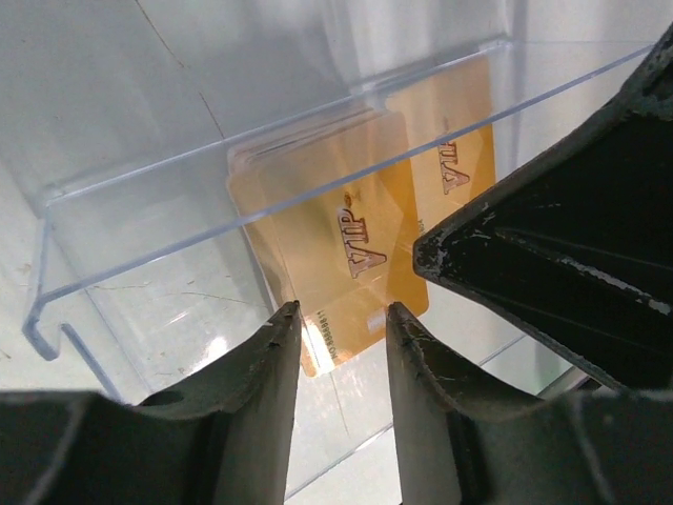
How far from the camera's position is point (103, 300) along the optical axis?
0.15m

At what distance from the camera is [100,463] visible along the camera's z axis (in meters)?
0.04

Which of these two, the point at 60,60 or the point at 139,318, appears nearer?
the point at 60,60

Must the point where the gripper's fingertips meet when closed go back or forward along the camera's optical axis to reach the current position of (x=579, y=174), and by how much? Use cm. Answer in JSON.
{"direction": "back", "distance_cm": 4.8}

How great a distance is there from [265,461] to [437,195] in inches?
5.76

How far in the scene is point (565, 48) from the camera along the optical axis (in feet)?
0.69

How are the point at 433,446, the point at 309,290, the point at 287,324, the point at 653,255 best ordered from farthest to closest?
the point at 309,290 > the point at 287,324 > the point at 653,255 > the point at 433,446

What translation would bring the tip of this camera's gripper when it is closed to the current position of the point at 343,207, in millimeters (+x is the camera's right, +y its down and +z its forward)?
(0, -34, -3)

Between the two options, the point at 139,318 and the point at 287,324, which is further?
the point at 139,318

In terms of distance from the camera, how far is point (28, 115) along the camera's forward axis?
12.2 cm

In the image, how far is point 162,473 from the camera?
0.149 feet

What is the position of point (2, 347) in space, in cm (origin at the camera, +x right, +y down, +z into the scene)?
(-10.4, 3.0, 14.1)

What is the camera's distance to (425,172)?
19.0cm

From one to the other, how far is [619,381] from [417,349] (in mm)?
49

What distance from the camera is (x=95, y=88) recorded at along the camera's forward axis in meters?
0.13

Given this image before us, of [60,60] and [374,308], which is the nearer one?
[60,60]

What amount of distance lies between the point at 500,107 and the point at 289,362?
0.15m

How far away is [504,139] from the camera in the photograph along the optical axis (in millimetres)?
212

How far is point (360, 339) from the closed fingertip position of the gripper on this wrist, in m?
0.03

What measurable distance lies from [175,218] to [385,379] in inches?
5.71

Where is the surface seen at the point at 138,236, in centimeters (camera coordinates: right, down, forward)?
(-6.4, -0.5, 14.8)

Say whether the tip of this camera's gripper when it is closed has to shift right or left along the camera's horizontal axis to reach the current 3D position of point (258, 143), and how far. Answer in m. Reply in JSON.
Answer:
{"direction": "left", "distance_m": 0.028}

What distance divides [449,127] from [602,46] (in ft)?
0.35

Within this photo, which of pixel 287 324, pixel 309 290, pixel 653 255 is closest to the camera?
pixel 653 255

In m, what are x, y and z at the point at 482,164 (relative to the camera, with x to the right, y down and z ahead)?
(0.067, -0.040, 0.206)

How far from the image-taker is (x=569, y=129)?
235mm

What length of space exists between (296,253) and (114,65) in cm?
7.4
